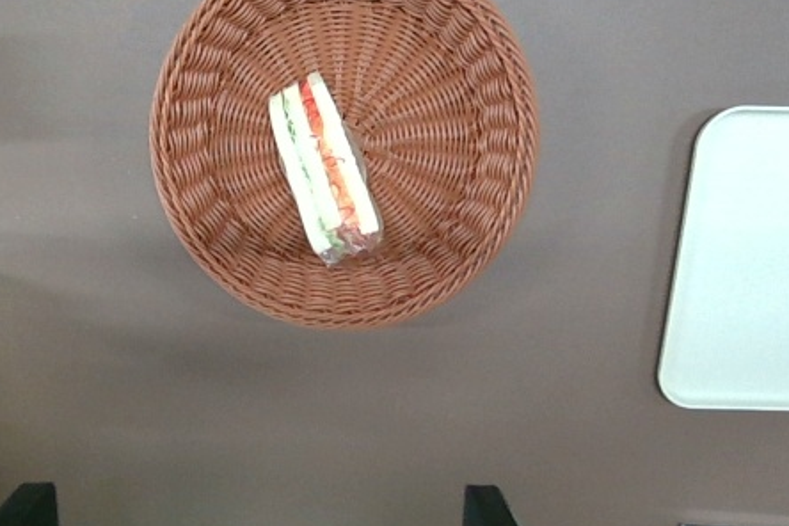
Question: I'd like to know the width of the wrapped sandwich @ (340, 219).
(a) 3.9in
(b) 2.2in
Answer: b

